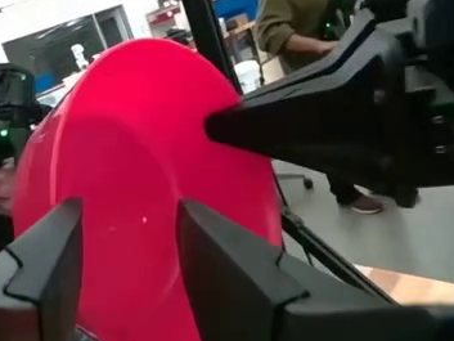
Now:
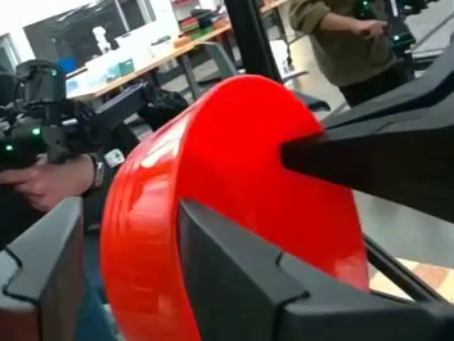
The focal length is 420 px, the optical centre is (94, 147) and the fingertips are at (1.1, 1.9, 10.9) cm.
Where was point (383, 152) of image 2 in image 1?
[291, 117]
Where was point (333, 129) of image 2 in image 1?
[251, 99]
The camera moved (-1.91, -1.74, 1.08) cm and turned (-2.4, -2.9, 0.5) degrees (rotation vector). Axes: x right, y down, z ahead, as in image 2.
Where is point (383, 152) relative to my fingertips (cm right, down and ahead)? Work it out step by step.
Same point in image 1: (291, 117)
Lens distortion: small
Corrected for the turn = (291, 117) rotated by (2.4, 2.9, -0.5) degrees = (318, 96)
Shift in x = 318 - 383 = -65 px
Pixels from centre = 318 - 94 = 224 px
Depth = (focal length * move right - pixels from centre * move ahead) / shift = (420 * (-1.91) - 224 * 1.08) / (-65) = (-802.2 - 241.92) / (-65) = -1044.12 / (-65) = 16.1 cm
Right of the camera: about 11.3 cm
Down from the camera: about 0.2 cm
From the fingertips = (right, down, depth) - fingertips = (11.3, 0.2, 16.1) - (1.1, 1.9, 10.9) = (10.2, -1.7, 5.2) cm
Is that point where the fingertips would close? no
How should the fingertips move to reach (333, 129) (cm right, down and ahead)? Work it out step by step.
Same point in image 1: (251, 99)
Lens distortion: small
Corrected for the turn = (251, 99) rotated by (2.4, 2.9, -0.5) degrees = (276, 78)
Shift in x = 276 - 333 = -57 px
Pixels from centre = 276 - 94 = 182 px
Depth = (focal length * move right - pixels from centre * move ahead) / shift = (420 * (-1.91) - 182 * 1.08) / (-57) = (-802.2 - 196.56) / (-57) = -998.76 / (-57) = 17.5 cm
Right of the camera: about 10.1 cm
Down from the camera: about -0.7 cm
From the fingertips = (right, down, depth) - fingertips = (10.1, -0.7, 17.5) - (1.1, 1.9, 10.9) = (9.0, -2.6, 6.6) cm
Is that point where the fingertips would close? no
